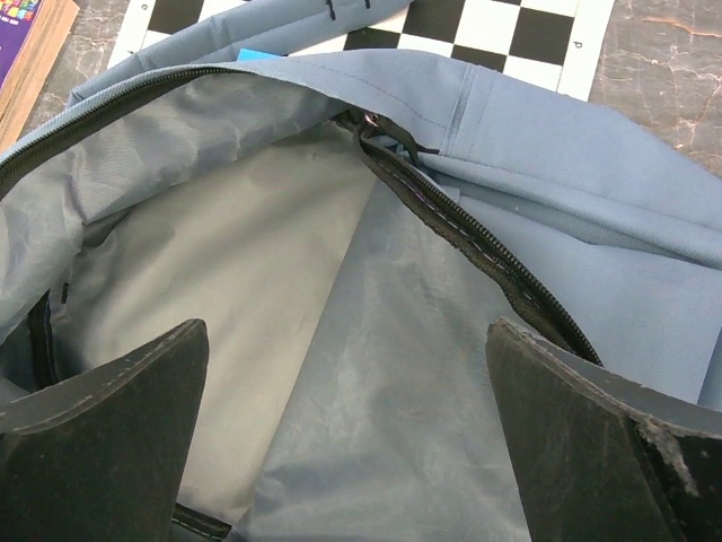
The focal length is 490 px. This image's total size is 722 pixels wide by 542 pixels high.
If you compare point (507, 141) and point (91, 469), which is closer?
point (91, 469)

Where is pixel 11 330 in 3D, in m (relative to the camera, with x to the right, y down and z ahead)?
(-0.190, 0.032, 0.259)

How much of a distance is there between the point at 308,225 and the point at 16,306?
0.160 metres

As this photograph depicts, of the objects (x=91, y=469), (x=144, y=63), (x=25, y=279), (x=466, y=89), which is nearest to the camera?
(x=91, y=469)

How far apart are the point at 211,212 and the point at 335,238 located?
0.073 metres

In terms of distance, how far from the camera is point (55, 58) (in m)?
0.363

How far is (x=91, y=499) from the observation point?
0.081 metres

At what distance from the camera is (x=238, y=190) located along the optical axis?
0.279 meters

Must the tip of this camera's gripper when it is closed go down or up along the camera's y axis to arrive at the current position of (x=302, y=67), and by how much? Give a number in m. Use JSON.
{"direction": "up", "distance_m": 0.119}

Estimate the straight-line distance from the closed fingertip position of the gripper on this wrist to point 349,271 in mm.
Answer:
127

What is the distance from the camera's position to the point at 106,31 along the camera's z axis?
36.1 cm

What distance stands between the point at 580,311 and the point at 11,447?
0.243 metres

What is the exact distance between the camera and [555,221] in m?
0.267

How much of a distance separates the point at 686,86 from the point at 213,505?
40.6cm

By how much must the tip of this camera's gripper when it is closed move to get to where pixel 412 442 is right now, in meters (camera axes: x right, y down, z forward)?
(0.030, 0.068, 0.093)

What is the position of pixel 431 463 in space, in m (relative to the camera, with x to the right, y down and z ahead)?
(0.034, 0.094, 0.238)

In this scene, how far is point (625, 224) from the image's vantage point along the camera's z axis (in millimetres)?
257

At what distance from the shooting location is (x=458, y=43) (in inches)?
13.12

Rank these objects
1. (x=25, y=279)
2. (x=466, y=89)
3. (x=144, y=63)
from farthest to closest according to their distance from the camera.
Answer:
(x=144, y=63) > (x=466, y=89) > (x=25, y=279)

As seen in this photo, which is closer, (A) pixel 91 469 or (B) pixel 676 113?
(A) pixel 91 469

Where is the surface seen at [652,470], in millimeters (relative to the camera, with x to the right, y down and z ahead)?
(41, 28, 68)

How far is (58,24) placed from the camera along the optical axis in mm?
355

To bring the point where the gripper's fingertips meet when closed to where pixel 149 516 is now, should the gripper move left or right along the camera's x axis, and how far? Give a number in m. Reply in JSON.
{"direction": "left", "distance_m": 0.042}

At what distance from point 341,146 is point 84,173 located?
0.140 meters

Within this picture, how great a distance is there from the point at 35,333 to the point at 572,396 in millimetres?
325

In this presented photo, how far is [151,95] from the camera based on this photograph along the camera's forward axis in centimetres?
23.0

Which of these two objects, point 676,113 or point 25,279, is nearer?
point 25,279
